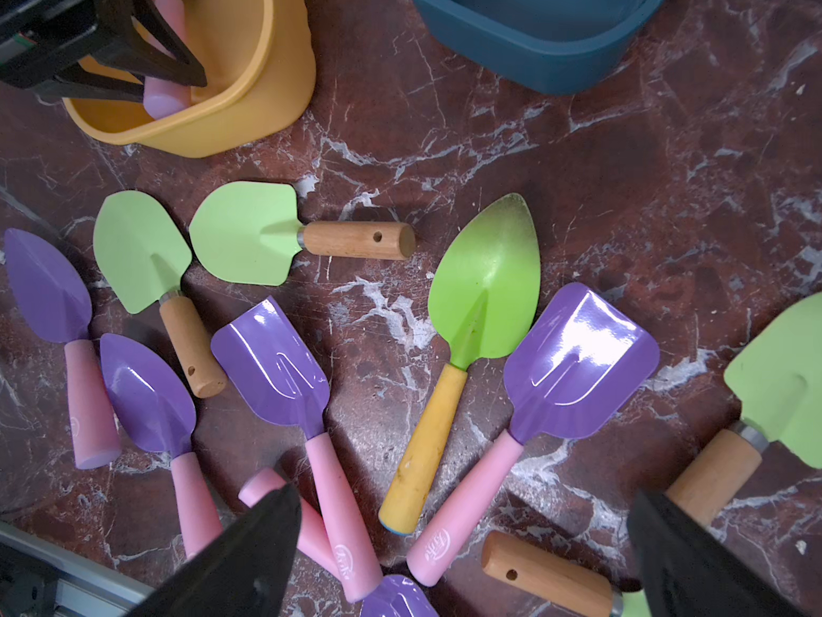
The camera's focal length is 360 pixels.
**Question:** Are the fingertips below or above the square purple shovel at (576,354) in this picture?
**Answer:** Below.

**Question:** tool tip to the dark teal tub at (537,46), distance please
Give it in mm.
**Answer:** 190 mm.

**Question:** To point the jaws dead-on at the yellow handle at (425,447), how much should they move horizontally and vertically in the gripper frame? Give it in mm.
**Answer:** Left by 25 mm and down by 93 mm.

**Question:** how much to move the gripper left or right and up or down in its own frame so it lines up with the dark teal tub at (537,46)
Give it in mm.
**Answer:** Right by 36 mm and up by 113 mm.

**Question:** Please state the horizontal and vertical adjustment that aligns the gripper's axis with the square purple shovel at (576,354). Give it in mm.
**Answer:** Right by 69 mm and down by 39 mm.

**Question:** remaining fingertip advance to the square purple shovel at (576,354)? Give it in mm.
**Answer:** 123 mm.

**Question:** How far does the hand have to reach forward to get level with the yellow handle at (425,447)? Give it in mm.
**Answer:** 103 mm.

